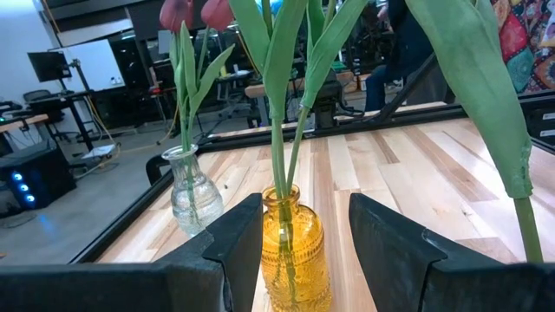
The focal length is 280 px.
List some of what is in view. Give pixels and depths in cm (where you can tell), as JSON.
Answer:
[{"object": "yellow vase", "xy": [294, 252], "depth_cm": 23.1}, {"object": "clear vase", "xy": [189, 191]}]

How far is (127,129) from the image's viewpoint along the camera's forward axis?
198.46 inches

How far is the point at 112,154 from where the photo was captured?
4.195m

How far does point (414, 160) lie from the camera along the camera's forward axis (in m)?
0.530

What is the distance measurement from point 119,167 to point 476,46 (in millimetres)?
4140

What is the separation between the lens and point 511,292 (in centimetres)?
4.0

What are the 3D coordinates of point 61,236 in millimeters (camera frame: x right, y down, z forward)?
(-1757, 621, 2228)

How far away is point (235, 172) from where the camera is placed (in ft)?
2.084

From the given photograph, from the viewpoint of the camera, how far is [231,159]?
71.9 centimetres

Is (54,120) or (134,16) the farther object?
(134,16)

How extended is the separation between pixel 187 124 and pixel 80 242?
7.538 ft

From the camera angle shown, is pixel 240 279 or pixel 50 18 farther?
pixel 50 18

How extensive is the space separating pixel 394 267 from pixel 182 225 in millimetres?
385

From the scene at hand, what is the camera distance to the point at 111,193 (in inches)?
112.77

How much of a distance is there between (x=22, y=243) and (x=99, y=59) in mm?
3515

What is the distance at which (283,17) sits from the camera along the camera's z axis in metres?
0.146

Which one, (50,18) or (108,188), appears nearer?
(108,188)

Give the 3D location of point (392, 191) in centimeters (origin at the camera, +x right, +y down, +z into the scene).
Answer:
(17.8, 5.3, 44.6)
